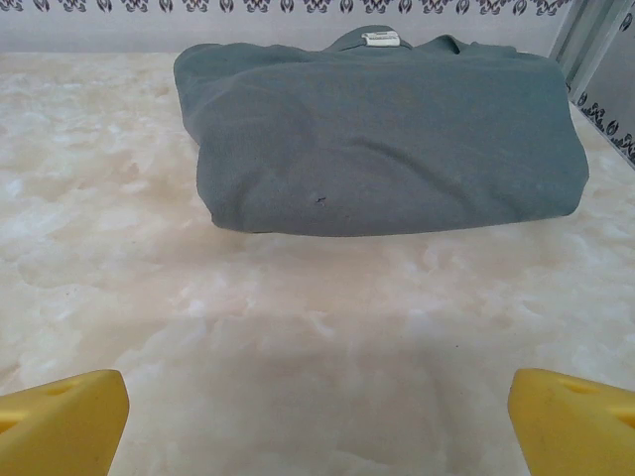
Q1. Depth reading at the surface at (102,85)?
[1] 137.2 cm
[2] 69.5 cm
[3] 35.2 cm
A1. [3]

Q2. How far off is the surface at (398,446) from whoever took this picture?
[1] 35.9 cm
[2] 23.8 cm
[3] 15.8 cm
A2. [3]

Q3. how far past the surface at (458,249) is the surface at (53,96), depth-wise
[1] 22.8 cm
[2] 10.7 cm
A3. [2]

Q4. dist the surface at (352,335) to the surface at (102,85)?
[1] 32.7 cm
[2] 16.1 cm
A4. [1]

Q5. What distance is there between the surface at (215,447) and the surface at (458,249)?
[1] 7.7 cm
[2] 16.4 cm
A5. [2]

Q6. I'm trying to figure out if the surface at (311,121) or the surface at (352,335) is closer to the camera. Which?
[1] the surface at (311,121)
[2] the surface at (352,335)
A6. [2]

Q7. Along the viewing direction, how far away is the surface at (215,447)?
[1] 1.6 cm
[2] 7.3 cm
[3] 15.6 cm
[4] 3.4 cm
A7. [3]

